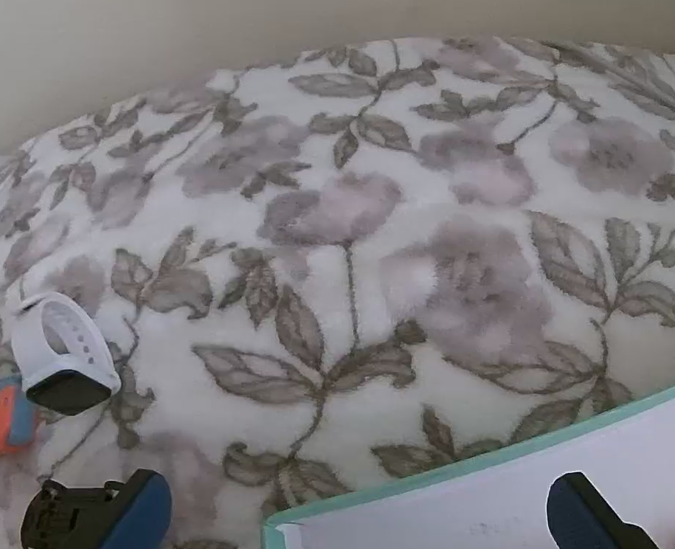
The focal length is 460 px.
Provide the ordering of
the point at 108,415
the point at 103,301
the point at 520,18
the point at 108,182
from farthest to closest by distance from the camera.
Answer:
the point at 520,18 > the point at 108,182 > the point at 103,301 > the point at 108,415

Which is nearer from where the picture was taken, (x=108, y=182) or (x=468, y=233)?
(x=468, y=233)

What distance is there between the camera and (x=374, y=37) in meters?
0.330

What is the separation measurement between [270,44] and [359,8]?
0.077 meters

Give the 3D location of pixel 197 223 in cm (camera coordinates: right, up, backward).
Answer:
(-7.4, 2.8, -23.1)

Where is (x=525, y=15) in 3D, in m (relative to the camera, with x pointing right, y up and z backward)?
(0.145, 0.214, -0.299)

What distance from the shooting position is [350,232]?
0.681 ft

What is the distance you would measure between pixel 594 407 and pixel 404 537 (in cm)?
8.7

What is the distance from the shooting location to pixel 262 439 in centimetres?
16.6

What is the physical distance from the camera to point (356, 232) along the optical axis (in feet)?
0.679

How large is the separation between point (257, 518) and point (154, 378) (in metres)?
0.078

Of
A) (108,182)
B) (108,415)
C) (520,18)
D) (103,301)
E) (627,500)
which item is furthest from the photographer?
(520,18)

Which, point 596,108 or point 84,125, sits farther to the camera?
point 84,125

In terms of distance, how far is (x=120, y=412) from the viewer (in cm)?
18.4

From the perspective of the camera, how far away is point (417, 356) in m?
0.171

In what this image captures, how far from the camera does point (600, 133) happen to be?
0.710ft

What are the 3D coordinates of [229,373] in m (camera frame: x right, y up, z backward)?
(-0.045, -0.040, -0.182)

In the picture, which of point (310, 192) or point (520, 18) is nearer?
point (310, 192)

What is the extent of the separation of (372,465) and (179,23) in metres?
0.348

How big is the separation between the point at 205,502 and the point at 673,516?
0.183m

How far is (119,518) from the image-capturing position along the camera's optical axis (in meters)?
0.077

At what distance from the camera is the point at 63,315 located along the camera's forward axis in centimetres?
17.7

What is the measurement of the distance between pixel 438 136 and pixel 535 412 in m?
0.149
